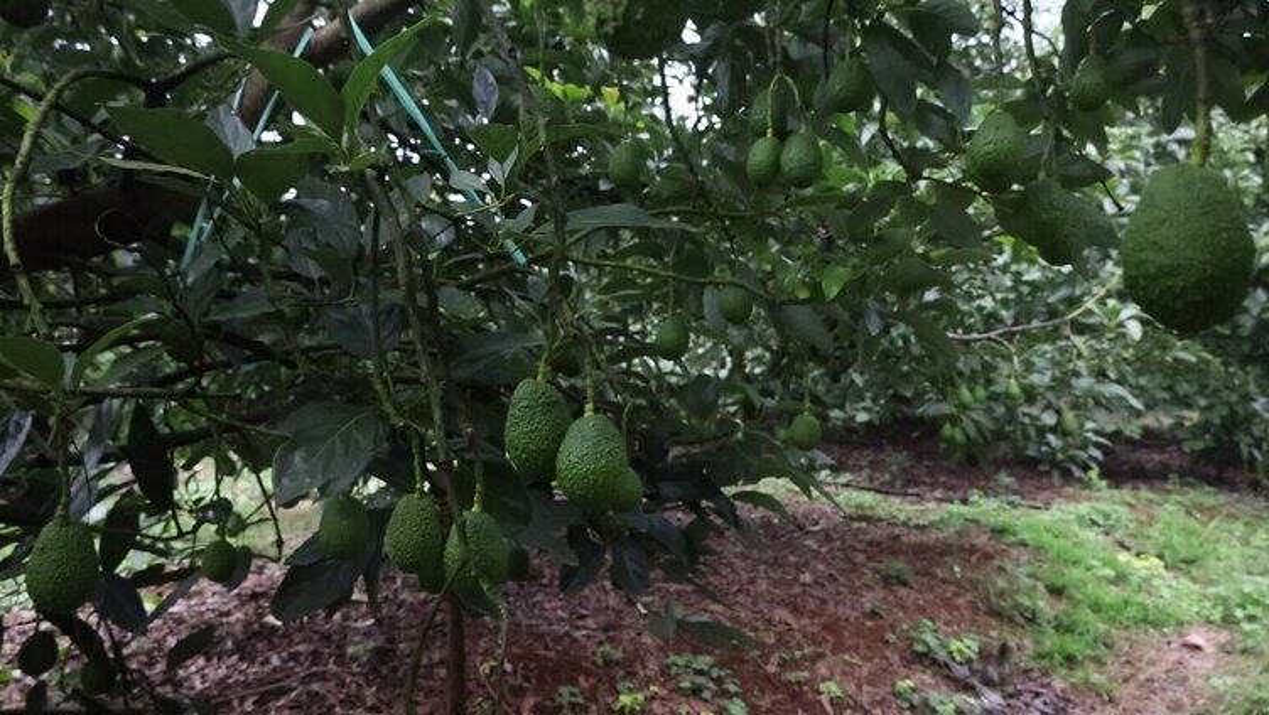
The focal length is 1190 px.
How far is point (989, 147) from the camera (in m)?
0.93
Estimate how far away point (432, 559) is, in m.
0.74
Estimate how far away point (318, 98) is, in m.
0.72
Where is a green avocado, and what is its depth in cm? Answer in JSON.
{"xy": [1188, 250], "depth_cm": 70.3}
